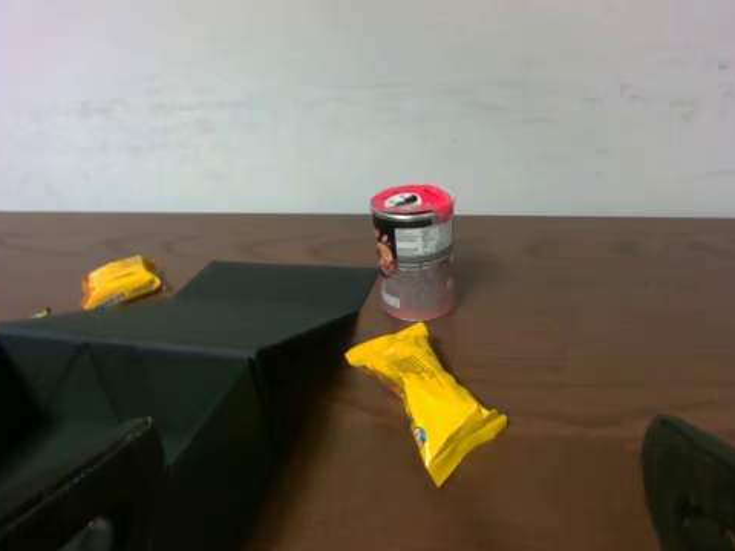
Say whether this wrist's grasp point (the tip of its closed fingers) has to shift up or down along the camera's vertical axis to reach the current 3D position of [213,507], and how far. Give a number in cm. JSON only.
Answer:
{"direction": "down", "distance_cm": 7.9}

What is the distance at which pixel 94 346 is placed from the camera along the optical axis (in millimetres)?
319

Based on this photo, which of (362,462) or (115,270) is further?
(115,270)

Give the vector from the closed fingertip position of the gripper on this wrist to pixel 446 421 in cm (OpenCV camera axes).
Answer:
(4.2, 5.3, 19.9)

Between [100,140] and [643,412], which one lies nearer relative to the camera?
[643,412]

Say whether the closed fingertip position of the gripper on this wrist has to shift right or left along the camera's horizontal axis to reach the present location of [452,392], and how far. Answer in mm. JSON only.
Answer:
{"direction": "right", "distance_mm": 48}

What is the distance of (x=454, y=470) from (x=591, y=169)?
0.418 m

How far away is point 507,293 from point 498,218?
17.6 centimetres

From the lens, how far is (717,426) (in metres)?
0.294

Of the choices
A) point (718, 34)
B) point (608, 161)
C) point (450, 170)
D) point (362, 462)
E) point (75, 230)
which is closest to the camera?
point (362, 462)

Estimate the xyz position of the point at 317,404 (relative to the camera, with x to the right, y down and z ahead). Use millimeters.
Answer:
(-35, 92, 356)

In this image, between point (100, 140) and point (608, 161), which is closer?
point (608, 161)

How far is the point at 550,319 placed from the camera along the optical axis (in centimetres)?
41.0

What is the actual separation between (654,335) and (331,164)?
438 millimetres

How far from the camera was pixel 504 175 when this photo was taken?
59.7 cm

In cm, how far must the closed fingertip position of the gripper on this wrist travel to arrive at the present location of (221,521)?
19.7

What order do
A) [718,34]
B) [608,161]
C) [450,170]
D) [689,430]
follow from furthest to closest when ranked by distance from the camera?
[450,170] > [608,161] > [718,34] > [689,430]

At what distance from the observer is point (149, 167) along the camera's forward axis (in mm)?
751

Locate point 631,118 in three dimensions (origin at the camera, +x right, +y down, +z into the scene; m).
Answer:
(0.289, -0.172, 0.525)

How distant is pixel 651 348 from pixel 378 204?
0.240 meters

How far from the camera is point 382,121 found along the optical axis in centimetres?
61.1

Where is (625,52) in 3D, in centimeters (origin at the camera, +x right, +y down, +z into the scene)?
(26.8, -23.2, 49.7)

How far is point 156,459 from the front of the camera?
0.097 meters

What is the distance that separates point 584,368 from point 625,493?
10.5 cm

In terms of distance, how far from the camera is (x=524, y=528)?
256 mm

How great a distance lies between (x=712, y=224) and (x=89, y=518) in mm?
619

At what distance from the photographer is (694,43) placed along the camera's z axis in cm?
47.5
